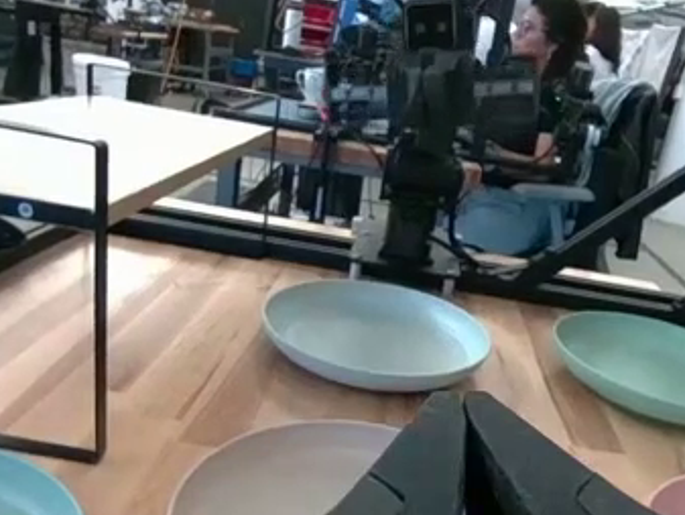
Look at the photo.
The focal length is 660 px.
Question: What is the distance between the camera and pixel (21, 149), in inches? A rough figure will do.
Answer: 17 inches

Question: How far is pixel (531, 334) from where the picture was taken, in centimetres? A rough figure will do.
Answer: 66 centimetres

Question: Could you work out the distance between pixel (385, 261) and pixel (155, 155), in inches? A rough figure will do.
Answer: 13 inches

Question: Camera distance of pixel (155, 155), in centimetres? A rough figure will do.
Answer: 49 centimetres

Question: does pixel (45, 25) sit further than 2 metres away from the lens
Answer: yes

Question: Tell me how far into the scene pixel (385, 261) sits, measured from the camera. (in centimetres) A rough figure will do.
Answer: 76 centimetres

